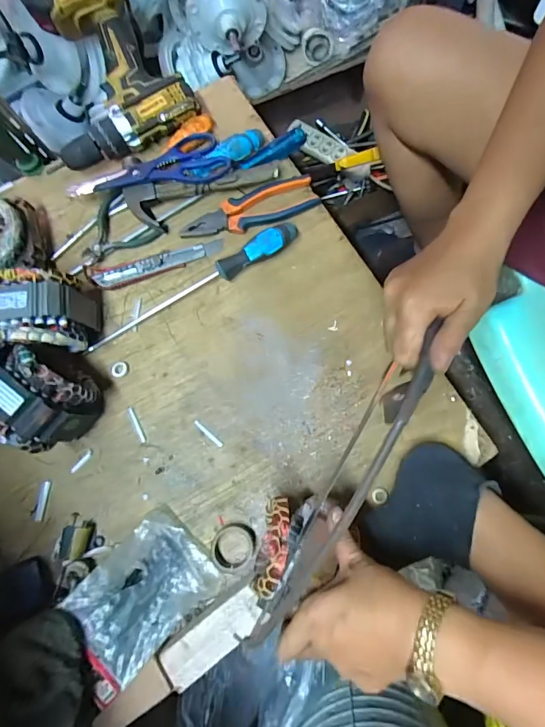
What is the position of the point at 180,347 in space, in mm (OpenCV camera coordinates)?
(-115, -25, 527)

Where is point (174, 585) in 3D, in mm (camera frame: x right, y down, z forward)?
(-100, 227, 466)

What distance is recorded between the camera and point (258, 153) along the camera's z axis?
20.97 inches

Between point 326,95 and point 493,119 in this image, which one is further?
point 326,95

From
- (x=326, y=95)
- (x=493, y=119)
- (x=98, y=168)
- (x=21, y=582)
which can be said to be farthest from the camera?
(x=326, y=95)

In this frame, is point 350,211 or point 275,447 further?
point 350,211

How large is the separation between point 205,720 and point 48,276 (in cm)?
59.4

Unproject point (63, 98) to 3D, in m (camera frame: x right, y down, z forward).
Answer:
(-0.328, -0.421, 0.628)

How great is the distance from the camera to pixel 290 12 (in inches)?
27.11

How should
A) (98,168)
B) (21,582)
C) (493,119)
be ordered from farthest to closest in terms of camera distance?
(98,168) > (21,582) > (493,119)

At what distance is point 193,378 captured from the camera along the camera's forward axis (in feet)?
1.708

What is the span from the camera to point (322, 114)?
77.8cm

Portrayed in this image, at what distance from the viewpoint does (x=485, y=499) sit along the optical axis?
1.313ft

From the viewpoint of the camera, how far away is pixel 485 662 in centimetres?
25.8

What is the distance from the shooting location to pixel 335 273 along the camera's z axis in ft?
1.738

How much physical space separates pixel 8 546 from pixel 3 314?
26.1cm

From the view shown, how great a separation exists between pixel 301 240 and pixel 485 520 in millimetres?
379

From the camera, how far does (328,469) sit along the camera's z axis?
49.7cm

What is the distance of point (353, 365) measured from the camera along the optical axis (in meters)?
0.511

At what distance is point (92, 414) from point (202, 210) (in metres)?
0.288

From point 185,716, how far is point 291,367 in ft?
1.572

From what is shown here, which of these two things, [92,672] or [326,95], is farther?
[326,95]

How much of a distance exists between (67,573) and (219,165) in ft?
1.669
